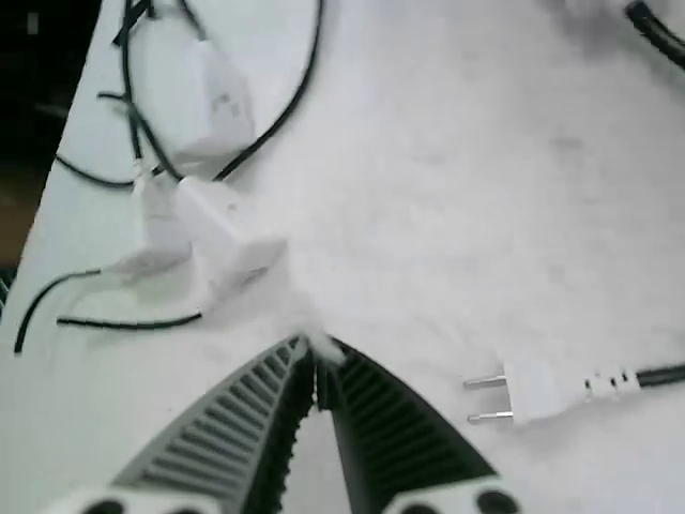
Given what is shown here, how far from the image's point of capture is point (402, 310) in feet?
0.61

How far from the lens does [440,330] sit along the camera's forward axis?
179 millimetres

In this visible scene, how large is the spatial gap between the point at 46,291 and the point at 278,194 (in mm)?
191

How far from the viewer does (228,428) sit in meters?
0.10

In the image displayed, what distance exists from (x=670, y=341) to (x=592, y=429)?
0.04 m

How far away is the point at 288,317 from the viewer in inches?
8.33

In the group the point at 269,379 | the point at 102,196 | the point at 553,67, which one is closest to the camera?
the point at 269,379

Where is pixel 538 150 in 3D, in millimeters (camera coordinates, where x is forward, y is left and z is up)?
(159, -67, 33)

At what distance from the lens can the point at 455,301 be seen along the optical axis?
17.5 centimetres

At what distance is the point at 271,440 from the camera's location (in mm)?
94

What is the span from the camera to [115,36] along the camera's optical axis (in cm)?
27.4

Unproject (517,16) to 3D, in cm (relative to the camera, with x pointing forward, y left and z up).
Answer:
(16.0, -6.1, 7.7)

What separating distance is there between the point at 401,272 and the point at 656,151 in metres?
0.09

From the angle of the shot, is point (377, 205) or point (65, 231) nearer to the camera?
point (377, 205)

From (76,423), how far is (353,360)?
0.809 ft

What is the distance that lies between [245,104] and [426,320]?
12.4 centimetres

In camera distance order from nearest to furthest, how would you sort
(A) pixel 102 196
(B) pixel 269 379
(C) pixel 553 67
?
(B) pixel 269 379 < (C) pixel 553 67 < (A) pixel 102 196

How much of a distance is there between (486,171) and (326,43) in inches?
3.36

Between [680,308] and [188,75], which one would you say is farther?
[188,75]

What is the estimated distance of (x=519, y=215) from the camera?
0.535 ft

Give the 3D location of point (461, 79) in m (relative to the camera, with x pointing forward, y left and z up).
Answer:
(0.171, -0.045, 0.060)

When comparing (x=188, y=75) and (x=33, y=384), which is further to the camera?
(x=33, y=384)

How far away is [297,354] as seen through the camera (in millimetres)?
121
